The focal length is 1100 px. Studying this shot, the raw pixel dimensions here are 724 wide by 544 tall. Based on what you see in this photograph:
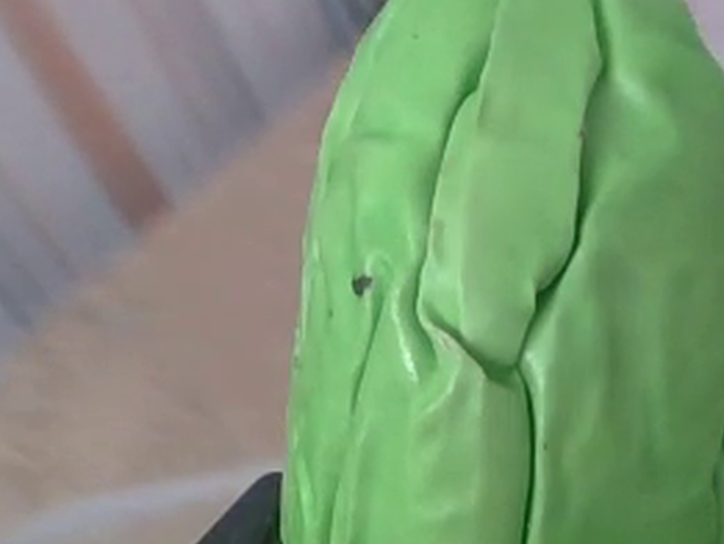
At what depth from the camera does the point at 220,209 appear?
0.766 meters

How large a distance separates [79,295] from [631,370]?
0.704m

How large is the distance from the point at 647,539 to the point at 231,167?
0.733 metres

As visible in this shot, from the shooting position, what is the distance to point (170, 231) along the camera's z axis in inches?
30.19

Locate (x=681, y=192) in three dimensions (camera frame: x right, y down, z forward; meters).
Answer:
(0.024, -0.006, 0.080)

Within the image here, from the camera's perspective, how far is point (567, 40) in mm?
84

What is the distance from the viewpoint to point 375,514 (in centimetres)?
8.2

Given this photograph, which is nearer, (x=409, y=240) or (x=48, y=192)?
(x=409, y=240)

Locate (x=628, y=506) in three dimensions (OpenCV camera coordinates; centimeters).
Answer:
(1.9, 1.7, 7.9)

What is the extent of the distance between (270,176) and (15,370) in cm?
20.6

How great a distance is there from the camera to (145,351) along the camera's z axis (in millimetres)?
687

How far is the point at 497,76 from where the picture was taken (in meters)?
0.083

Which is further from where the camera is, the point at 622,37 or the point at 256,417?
the point at 256,417

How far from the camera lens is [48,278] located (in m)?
0.818

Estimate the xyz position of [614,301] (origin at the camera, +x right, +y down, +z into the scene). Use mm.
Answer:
(18, 2, 79)

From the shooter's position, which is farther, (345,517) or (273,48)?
(273,48)

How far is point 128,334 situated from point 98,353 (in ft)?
0.070

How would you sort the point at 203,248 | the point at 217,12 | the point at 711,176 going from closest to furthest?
the point at 711,176 → the point at 203,248 → the point at 217,12

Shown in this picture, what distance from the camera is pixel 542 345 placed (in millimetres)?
78

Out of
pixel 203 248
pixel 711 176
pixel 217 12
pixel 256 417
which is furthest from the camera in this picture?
pixel 217 12

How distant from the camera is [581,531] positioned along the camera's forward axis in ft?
0.258

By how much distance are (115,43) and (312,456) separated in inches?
29.36
